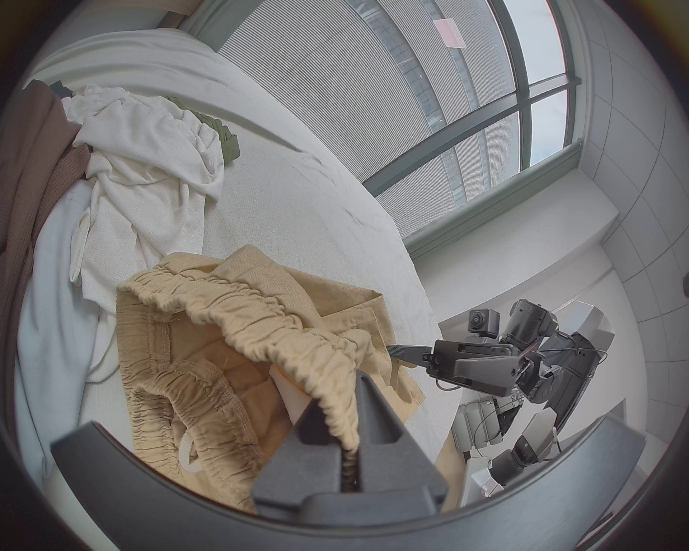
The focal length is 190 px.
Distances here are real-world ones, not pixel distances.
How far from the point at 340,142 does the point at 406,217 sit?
0.915 m

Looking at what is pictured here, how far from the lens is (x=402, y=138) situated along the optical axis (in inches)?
45.03

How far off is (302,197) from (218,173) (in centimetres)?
21.7

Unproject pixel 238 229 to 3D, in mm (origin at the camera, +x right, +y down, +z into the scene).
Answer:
(-133, -58, 212)

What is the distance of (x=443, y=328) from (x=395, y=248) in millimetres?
1589

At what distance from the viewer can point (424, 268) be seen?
2.049 m

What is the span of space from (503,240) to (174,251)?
2412 mm

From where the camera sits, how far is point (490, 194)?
141.6 centimetres

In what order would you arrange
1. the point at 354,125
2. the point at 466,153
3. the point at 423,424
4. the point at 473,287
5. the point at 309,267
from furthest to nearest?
1. the point at 473,287
2. the point at 466,153
3. the point at 354,125
4. the point at 423,424
5. the point at 309,267

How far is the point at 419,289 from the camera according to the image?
1038mm

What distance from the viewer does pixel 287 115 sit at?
0.598 metres

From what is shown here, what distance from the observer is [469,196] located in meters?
1.562

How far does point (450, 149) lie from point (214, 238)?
5.390 feet

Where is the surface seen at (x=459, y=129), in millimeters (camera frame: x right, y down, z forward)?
(846, -1065, 1002)

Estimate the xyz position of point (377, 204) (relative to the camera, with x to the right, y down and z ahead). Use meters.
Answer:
(0.236, -0.507, 1.266)

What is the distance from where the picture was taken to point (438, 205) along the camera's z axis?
161.4cm

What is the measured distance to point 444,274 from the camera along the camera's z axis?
1.911m

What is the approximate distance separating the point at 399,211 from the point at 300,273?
5.324ft

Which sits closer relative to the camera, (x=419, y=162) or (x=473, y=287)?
(x=419, y=162)

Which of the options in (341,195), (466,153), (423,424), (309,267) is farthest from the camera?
(466,153)

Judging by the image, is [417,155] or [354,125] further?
[417,155]

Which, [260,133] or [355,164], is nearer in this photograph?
[260,133]

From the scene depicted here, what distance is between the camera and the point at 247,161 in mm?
280
